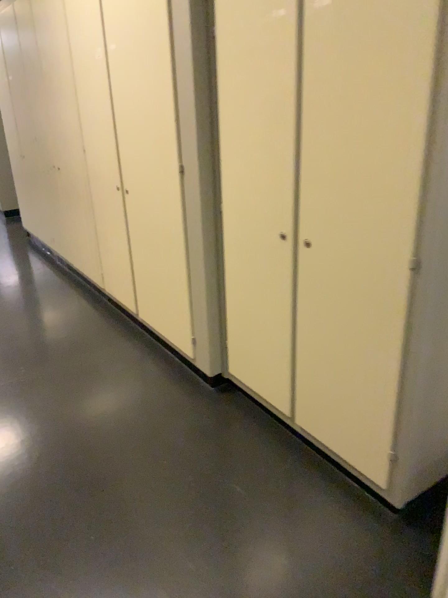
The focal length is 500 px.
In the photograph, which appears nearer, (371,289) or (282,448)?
(371,289)

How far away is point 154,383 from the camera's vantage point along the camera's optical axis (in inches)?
106

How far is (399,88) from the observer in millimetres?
1331

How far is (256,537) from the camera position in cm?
173

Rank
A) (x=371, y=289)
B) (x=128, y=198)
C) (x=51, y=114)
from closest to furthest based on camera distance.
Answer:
(x=371, y=289) < (x=128, y=198) < (x=51, y=114)

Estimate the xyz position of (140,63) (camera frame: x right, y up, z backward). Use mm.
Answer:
(-396, 1094, -2367)

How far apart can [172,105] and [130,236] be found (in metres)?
1.01

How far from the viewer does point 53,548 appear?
5.66 ft

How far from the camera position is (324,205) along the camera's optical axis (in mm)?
1670

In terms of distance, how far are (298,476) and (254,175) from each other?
1.21 m

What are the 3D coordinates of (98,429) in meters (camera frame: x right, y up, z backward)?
(-0.59, -0.64, -2.33)

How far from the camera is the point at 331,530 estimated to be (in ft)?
5.70

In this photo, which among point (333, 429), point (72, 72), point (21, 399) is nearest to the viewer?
point (333, 429)

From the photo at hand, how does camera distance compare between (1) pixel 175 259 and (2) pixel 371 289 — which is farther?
(1) pixel 175 259

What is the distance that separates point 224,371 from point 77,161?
1982 millimetres

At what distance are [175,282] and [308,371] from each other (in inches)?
37.2

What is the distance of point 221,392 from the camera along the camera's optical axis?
2.58 m

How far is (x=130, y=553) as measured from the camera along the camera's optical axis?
66.5 inches

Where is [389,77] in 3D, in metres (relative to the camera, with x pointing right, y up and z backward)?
(0.45, 0.58, -1.34)

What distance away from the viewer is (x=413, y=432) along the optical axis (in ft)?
5.49

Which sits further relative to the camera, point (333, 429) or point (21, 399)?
point (21, 399)

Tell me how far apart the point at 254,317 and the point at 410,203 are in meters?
0.97

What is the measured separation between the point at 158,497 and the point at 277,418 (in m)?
0.67
